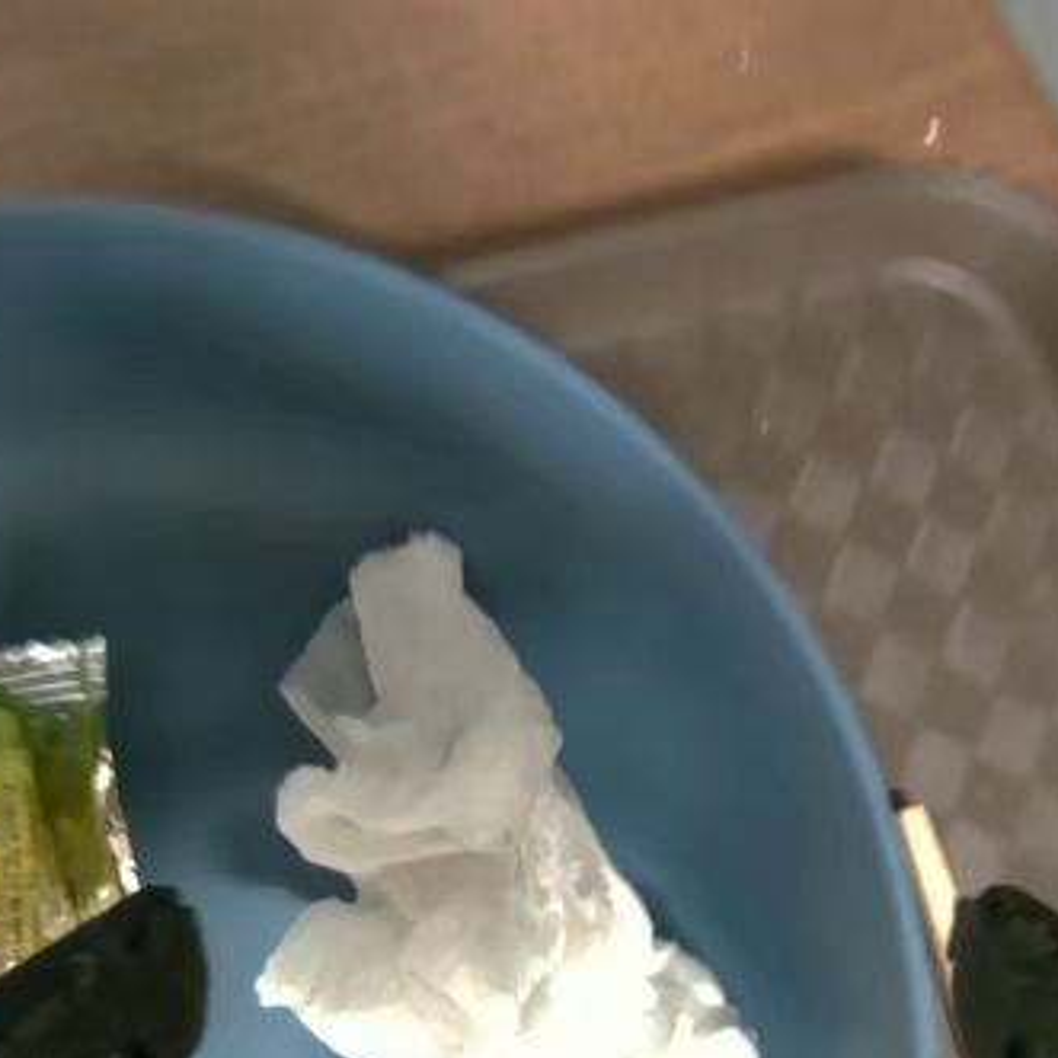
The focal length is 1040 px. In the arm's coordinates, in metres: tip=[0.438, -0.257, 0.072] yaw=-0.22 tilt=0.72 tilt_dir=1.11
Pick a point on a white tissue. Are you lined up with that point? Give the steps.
White tissue: pixel (541, 1034)
Where the gripper would land, going straight down: (498, 912)
Offset right in the image ≈ 0.007 m
Offset up in the image ≈ -0.016 m
Image right, in the arm's axes = (cos(yaw), sin(yaw)) = (cos(-0.22), sin(-0.22)) = (0.976, -0.218)
Image up, in the arm's axes = (-sin(yaw), cos(yaw)) = (0.218, 0.976)
Move = offset right × image right + offset up × image up = 0.007 × (0.976, -0.218) + (-0.016) × (0.218, 0.976) = (0.003, -0.017) m
Goal = tip + move = (0.438, -0.257) + (0.003, -0.017) = (0.441, -0.274) m
Distance to move = √(0.003² + (-0.017)²) = 0.017 m
Lined up (within 0.02 m)? 0.017 < 0.02, so yes
